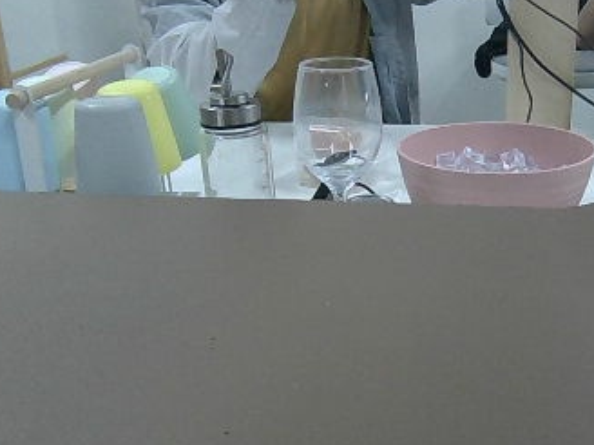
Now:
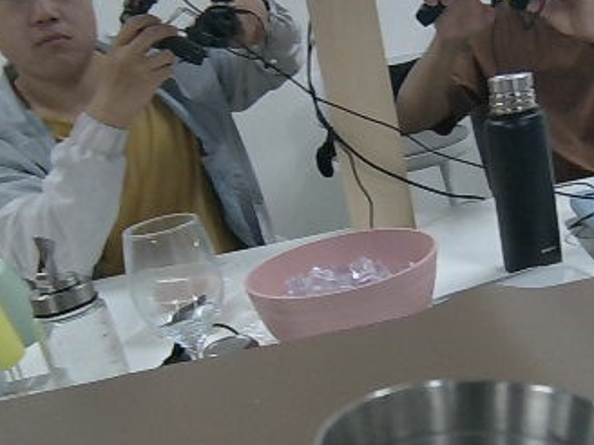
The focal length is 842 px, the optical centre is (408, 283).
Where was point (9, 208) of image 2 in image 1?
[180, 30]
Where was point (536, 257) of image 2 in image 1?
out of view
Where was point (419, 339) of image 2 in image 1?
[568, 231]
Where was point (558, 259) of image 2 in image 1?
out of view
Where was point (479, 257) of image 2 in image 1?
out of view
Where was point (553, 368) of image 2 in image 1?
out of view
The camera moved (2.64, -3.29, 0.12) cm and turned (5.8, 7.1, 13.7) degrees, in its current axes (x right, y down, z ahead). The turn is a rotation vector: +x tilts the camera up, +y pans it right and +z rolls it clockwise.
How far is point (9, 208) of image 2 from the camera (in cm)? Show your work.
Same point in image 1: (180, 30)
Lens distortion: small
With the camera's turn undone = (180, 30) rotated by (-5.8, -7.1, -13.7) degrees = (25, 185)
Parallax in y = 185 − 208 = -23 px
Pixels from centre = 185 − 283 = -98 px
Depth = (focal length × move down − pixels from centre × move ahead) ÷ parallax = (842 × (-3.29) − (-98) × 0.12) ÷ (-23) = (-2770.18 − (-11.76)) ÷ (-23) = -2758.42 ÷ (-23) = 119.9 cm
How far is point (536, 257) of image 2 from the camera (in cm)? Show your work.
Same point in image 1: out of view, so can't triangulate
Depth ≈ 96.4 cm
